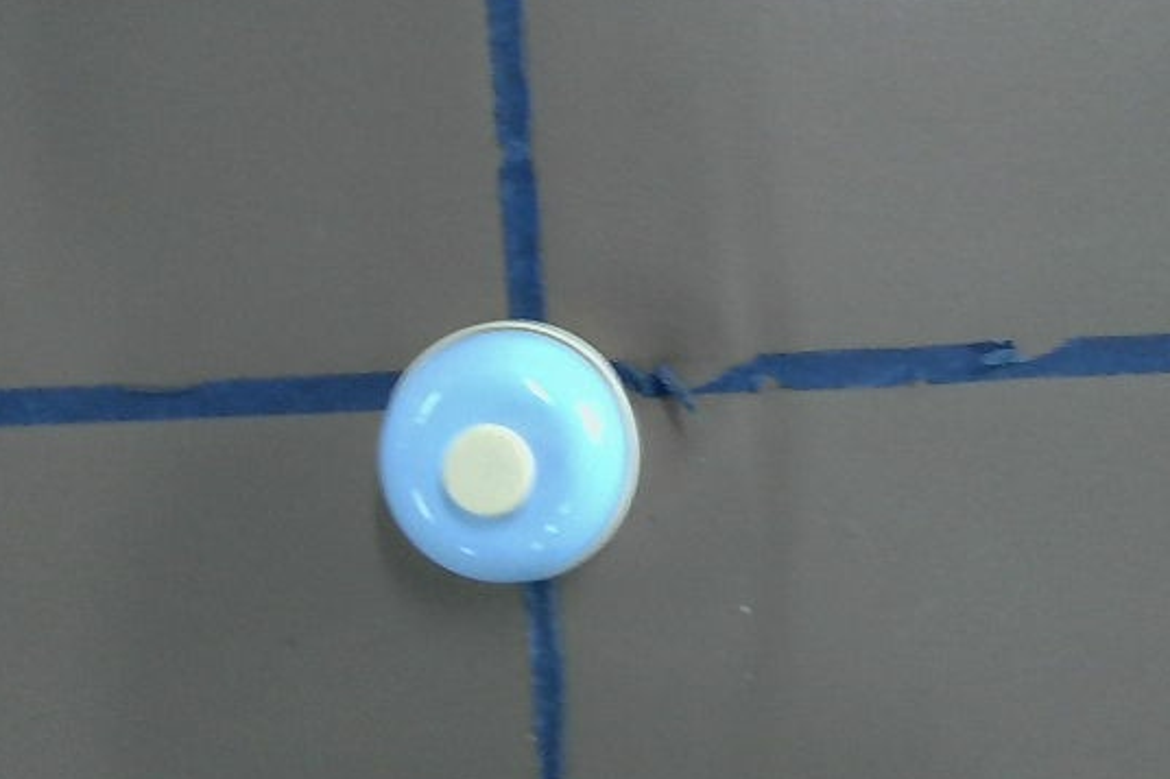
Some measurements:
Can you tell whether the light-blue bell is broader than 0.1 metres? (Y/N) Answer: N
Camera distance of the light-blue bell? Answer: 0.227 metres
